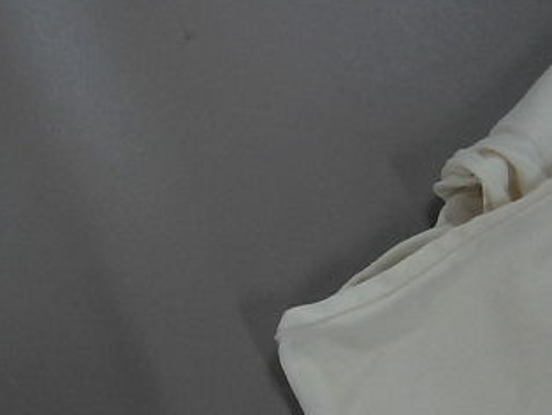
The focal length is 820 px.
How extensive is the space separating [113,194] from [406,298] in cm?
11.0

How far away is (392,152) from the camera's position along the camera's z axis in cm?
29.7

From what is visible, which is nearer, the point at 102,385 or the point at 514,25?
the point at 102,385

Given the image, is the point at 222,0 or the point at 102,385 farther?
the point at 222,0

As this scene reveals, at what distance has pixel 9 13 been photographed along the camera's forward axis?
1.035 ft

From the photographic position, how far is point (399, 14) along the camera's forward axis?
312 mm

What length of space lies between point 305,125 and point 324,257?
50 millimetres

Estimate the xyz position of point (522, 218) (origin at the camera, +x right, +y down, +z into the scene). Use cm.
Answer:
(8.5, 0.4, 28.7)

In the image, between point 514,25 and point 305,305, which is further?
point 514,25

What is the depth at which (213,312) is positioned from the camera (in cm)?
28.2

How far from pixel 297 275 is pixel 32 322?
94 mm

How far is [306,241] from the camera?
0.288 metres

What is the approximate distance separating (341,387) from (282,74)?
11.6 cm

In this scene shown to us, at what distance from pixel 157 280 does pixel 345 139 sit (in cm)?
8.5

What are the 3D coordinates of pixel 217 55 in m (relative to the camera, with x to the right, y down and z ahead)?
(-0.022, -0.058, 0.309)

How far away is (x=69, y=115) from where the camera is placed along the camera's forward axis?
303mm

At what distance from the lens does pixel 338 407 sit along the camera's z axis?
27.0cm

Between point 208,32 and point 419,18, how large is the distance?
0.264 ft

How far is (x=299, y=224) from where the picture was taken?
29.0cm

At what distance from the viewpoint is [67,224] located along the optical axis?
0.291 meters

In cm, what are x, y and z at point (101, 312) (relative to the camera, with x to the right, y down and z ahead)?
(-6.1, 3.6, 28.2)
